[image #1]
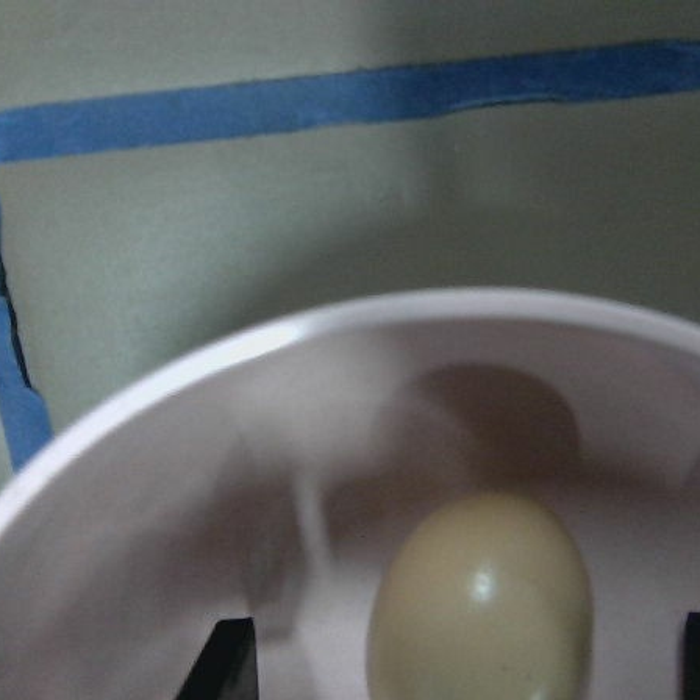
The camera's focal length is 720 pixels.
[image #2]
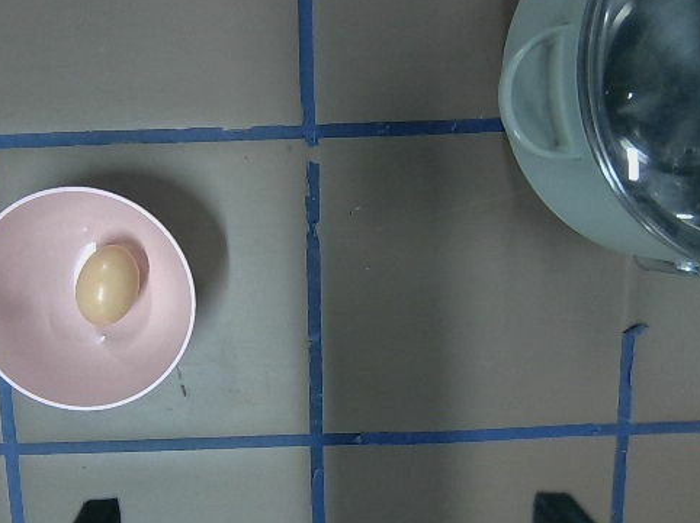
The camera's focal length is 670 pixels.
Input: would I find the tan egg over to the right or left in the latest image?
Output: Left
